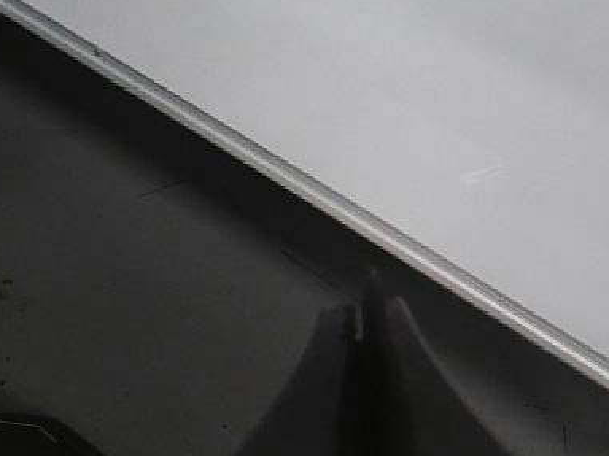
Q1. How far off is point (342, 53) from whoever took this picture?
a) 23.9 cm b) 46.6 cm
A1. b

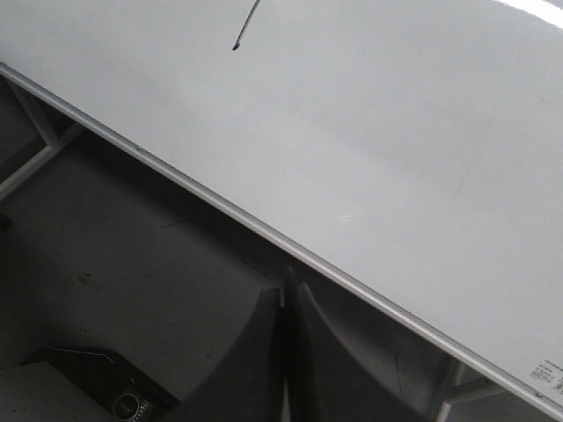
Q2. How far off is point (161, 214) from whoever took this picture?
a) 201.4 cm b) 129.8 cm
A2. b

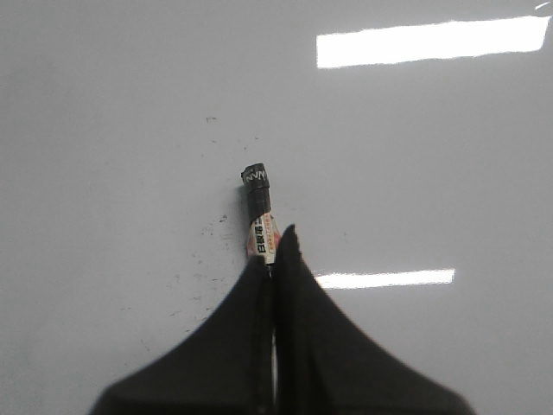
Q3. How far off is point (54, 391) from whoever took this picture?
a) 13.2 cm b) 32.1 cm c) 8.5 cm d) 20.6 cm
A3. b

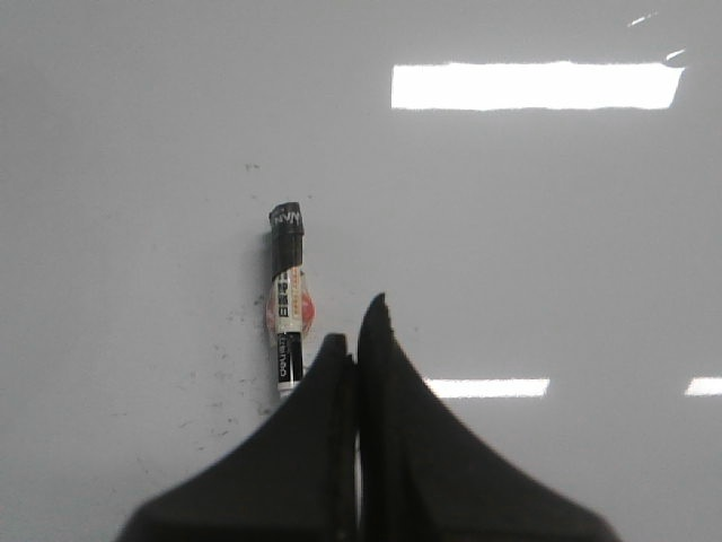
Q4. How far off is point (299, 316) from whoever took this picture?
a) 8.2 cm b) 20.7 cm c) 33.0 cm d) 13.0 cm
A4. c

